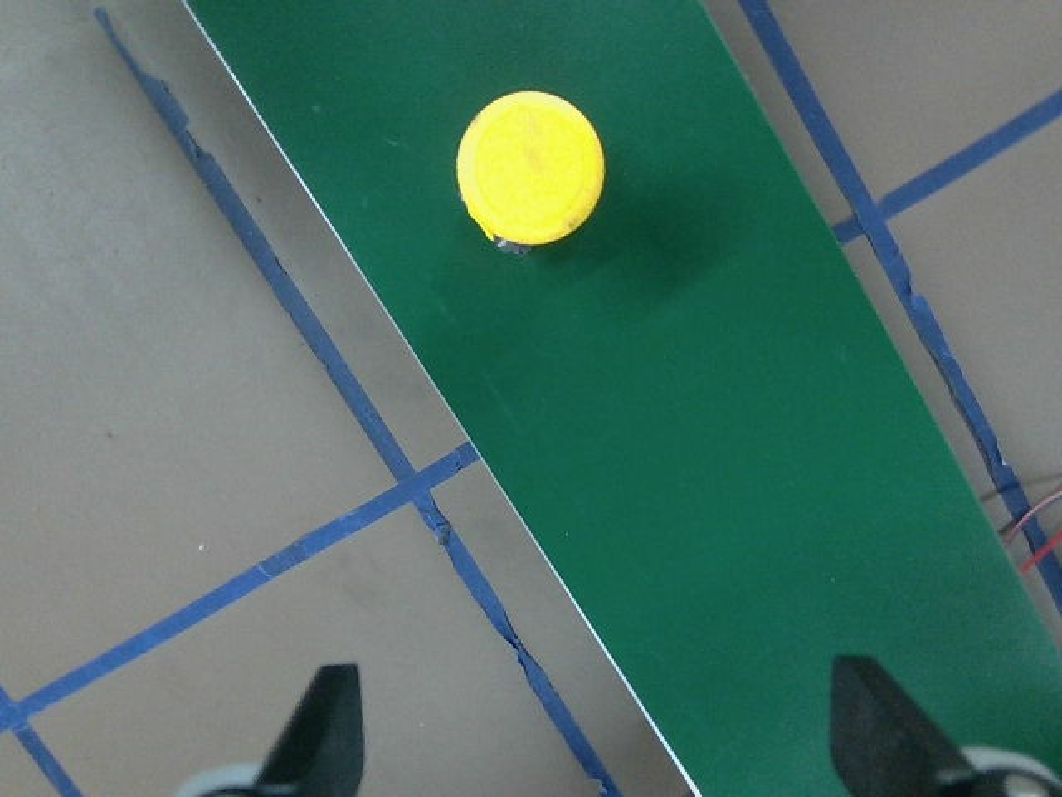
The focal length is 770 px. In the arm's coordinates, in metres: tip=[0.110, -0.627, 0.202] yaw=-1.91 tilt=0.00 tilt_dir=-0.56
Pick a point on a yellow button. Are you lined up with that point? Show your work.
Yellow button: at (528, 153)
Where the gripper would land: (567, 516)
Offset right in the picture ~ -0.011 m
Offset up in the picture ~ 0.118 m
Picture right, in the arm's axes = (cos(yaw), sin(yaw)) = (cos(-1.91), sin(-1.91)) = (-0.333, -0.943)
Picture up, in the arm's axes = (-sin(yaw), cos(yaw)) = (0.943, -0.333)
Move = offset right * picture right + offset up * picture up = -0.011 * (-0.333, -0.943) + 0.118 * (0.943, -0.333) = (0.115, -0.029) m
New position = tip + move = (0.110, -0.627) + (0.115, -0.029) = (0.225, -0.656) m
Length of the move = sqrt(0.115**2 + (-0.029)**2) = 0.119 m
Lined up (within 0.02 m)? 0.119 >= 0.02, so no
